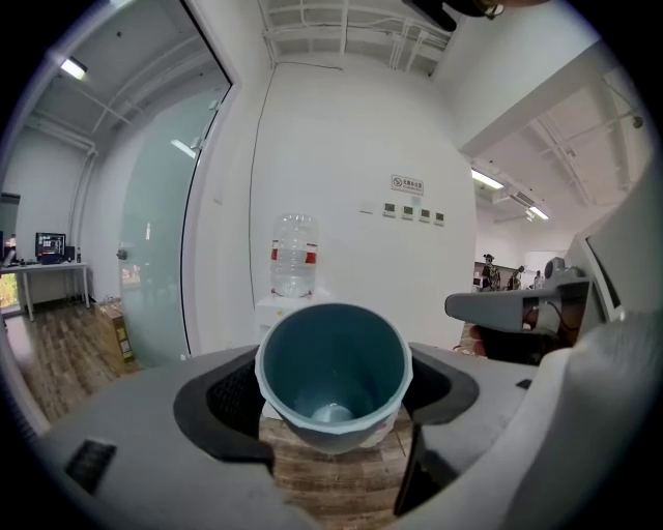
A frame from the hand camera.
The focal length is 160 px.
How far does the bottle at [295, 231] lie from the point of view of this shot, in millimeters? 758 mm
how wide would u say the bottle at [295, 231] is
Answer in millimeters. 229 mm
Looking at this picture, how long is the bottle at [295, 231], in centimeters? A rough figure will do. 44 cm
